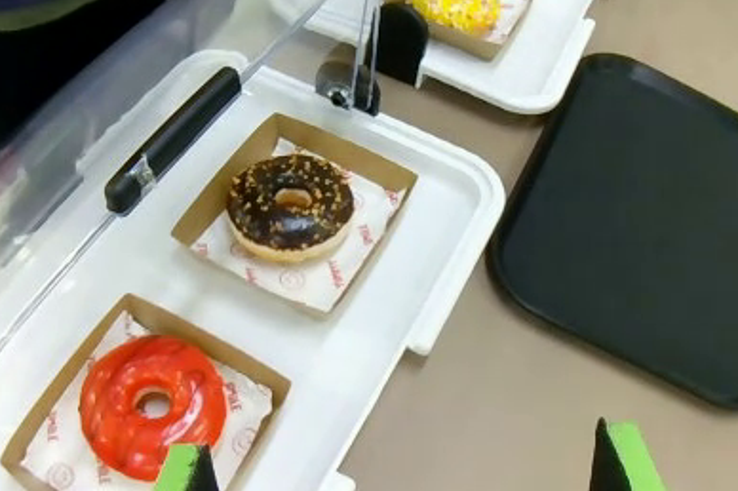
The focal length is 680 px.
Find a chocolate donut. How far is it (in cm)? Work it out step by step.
Pixel: (290, 204)
Endpoints: (227, 208), (352, 208)
Apparent span = 352 - 227 = 125 px
True span ~ 9.2 cm
Distance = focal length * true span / apparent span = 680 * 9.2 / 125 = 50.0 cm
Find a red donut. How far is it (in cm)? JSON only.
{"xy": [130, 440], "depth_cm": 38.5}
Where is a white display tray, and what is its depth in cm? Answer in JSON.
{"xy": [37, 303], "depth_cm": 46.2}
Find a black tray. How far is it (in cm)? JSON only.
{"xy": [645, 236], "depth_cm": 55.4}
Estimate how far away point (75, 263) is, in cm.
48.5
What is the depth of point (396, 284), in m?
0.502
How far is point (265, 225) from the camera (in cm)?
48.8
